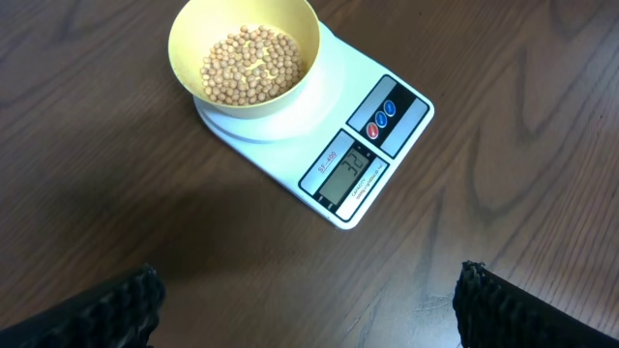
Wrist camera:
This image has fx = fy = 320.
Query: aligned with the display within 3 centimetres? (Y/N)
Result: N
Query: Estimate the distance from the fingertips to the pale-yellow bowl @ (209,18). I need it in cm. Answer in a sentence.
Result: The pale-yellow bowl lies roughly 25.7 centimetres from the fingertips.
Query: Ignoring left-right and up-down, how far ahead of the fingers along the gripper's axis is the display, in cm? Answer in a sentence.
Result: Only counting the approach direction, the display is forward of the fingertip plane by 18.5 centimetres.
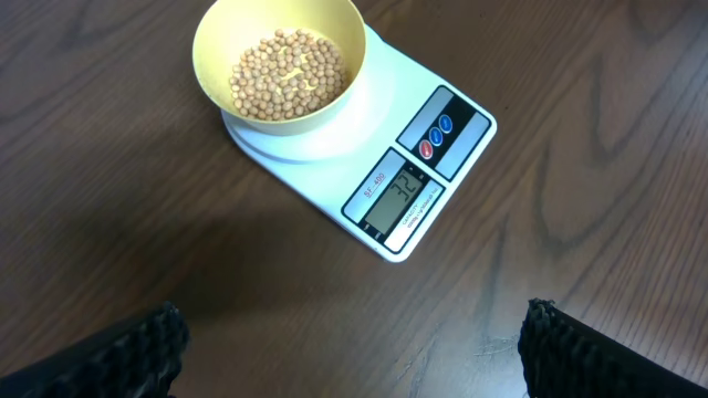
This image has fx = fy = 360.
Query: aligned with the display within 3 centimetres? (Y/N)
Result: N
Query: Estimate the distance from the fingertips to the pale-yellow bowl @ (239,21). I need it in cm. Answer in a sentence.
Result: The pale-yellow bowl lies roughly 25.7 centimetres from the fingertips.
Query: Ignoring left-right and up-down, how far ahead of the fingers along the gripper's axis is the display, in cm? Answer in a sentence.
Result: Only counting the approach direction, the display is forward of the fingertip plane by 18.3 centimetres.
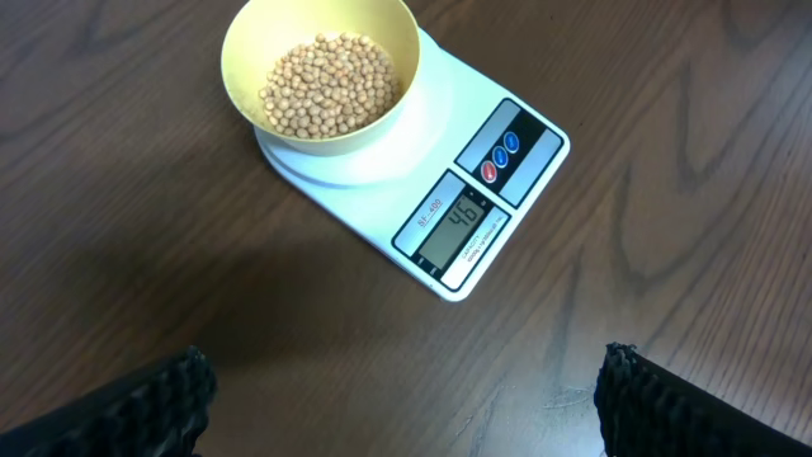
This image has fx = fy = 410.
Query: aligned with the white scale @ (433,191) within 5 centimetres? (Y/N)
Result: Y
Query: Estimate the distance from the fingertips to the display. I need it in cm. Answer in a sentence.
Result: The display lies roughly 19.4 centimetres from the fingertips.
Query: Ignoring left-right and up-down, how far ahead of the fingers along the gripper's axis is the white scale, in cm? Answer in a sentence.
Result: Only counting the approach direction, the white scale is forward of the fingertip plane by 19.4 centimetres.
